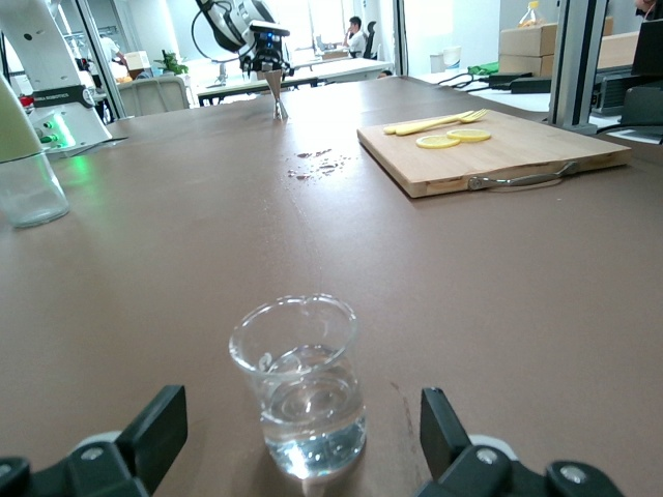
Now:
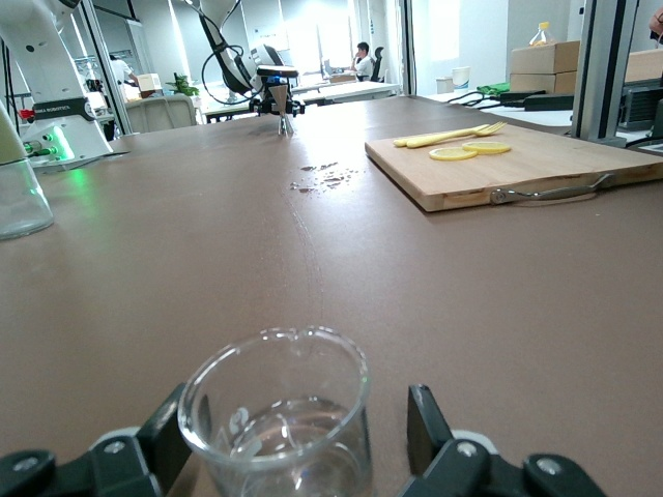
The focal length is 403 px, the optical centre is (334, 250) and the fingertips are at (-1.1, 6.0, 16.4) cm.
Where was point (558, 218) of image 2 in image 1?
[526, 203]
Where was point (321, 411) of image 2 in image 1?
[324, 357]
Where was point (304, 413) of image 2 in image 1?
[312, 358]
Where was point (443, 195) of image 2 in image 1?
[426, 182]
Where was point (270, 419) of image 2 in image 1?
[288, 362]
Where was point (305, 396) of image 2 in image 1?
[313, 345]
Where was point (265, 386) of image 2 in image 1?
[283, 338]
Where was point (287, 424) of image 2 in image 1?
[299, 367]
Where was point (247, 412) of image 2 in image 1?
[270, 356]
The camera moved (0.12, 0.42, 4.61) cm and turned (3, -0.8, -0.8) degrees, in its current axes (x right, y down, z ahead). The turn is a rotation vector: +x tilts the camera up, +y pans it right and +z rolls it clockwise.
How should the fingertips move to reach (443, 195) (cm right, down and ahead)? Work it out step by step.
Same point in image 1: (426, 182)
Lens distortion: small
Without the rotation = (426, 182) rotated by (-3, 0.8, 0.8) degrees = (432, 205)
Shift in x = 432 − 443 = -11 px
Pixels from centre = 432 − 334 = 98 px
Depth = (focal length × move right − pixels from centre × move ahead) / shift = (403 × 0.12 − 98 × 4.61) / (-11) = (48.36 − 451.78) / (-11) = -403.42 / (-11) = 36.7 cm
Right of the camera = (x − centre x) × depth / focal length = (443 − 334) × 36.7 / 403 = 9.9 cm
Down from the camera = (y − centre y) × depth / focal length = (195 − 250) × 36.7 / 403 = -5.0 cm
From the fingertips = (right, down, depth) − fingertips = (9.9, -5.0, 36.7) − (-1.1, 6.0, 16.4) = (11.0, -11.0, 20.3) cm
Would closing now pinch that exact spot? no
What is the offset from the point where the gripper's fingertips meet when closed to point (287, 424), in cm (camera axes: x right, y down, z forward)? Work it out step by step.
Same point in image 1: (299, 367)
Lens distortion: small
Without the rotation = (299, 367) rotated by (-3, 0.8, 0.8) degrees = (302, 390)
Shift in y = 390 − 424 = -34 px
Pixels from centre = 390 − 250 = 140 px
Depth = (focal length × move down − pixels from centre × move ahead) / shift = (403 × 0.42 − 140 × 4.61) / (-34) = (169.26 − 645.4) / (-34) = -476.14 / (-34) = 14.0 cm
Right of the camera = (x − centre x) × depth / focal length = (287 − 334) × 14.0 / 403 = -1.6 cm
Down from the camera = (y − centre y) × depth / focal length = (424 − 250) × 14.0 / 403 = 6.0 cm
From the fingertips = (right, down, depth) − fingertips = (-1.6, 6.0, 14.0) − (-1.1, 6.0, 16.4) = (-0.5, 0.0, -2.4) cm
Would closing now pinch that exact spot? yes
